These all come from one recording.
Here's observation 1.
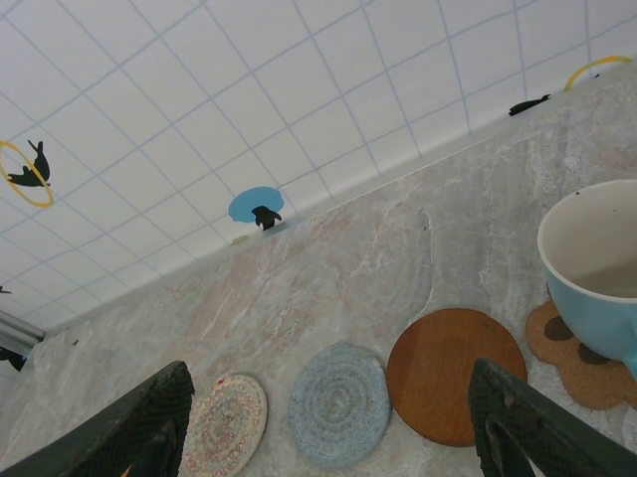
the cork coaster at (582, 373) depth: 26.7 cm
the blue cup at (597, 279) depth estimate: 27.7 cm
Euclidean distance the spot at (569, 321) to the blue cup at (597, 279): 5.4 cm
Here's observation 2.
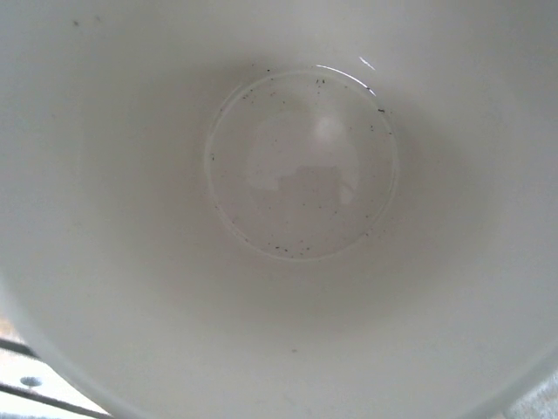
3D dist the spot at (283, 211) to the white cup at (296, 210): 0.5 cm
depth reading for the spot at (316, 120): 12.1 cm
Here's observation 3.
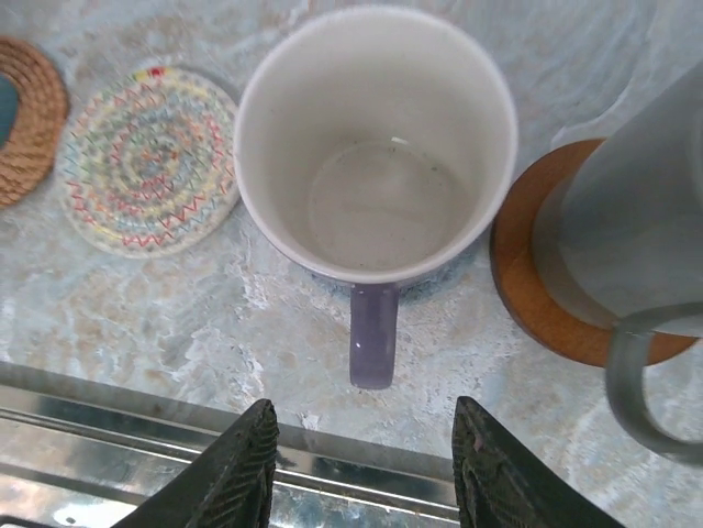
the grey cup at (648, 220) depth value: 10.9 cm
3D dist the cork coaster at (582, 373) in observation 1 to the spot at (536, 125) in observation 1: 28.9 cm
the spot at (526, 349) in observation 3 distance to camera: 20.7 cm
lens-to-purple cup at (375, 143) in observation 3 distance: 21.9 cm
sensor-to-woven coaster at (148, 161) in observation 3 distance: 22.7 cm
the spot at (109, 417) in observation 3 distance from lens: 21.3 cm
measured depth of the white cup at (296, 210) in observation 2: 12.2 cm
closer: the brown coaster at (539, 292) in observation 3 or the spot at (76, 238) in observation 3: the brown coaster at (539, 292) in observation 3
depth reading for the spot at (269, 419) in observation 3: 9.2 cm
